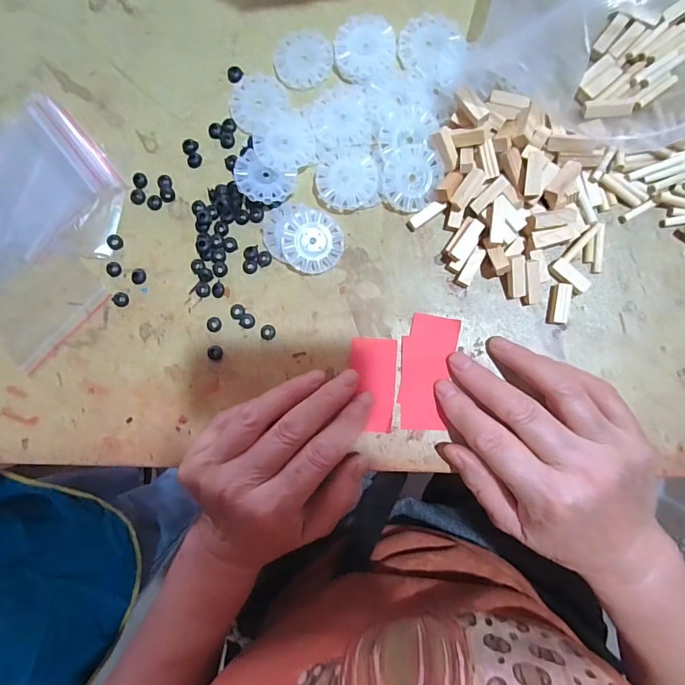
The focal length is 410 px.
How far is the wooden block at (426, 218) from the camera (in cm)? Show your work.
Edges: (408, 228), (446, 202)
True span ≈ 2.9 cm
Span in the image = √((446 − 408)² + (228 − 202)²) = 46 px
Depth = focal length × true span / span in the image = 410 × 2.9 / 46 = 25.8 cm
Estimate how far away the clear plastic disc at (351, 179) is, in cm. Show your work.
Edges: (314, 179), (379, 179)
True span ≈ 4.1 cm
Span in the image = 379 − 314 = 65 px
Depth = focal length × true span / span in the image = 410 × 4.1 / 65 = 25.9 cm
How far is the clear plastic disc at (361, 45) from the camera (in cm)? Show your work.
Edges: (362, 15), (362, 84)
True span ≈ 4.6 cm
Span in the image = 84 − 15 = 69 px
Depth = focal length × true span / span in the image = 410 × 4.6 / 69 = 27.3 cm
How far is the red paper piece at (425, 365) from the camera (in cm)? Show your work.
Edges: (433, 315), (416, 430)
True span ≈ 7.5 cm
Span in the image = √((433 − 416)² + (430 − 315)²) = 116 px
Depth = focal length × true span / span in the image = 410 × 7.5 / 116 = 26.5 cm
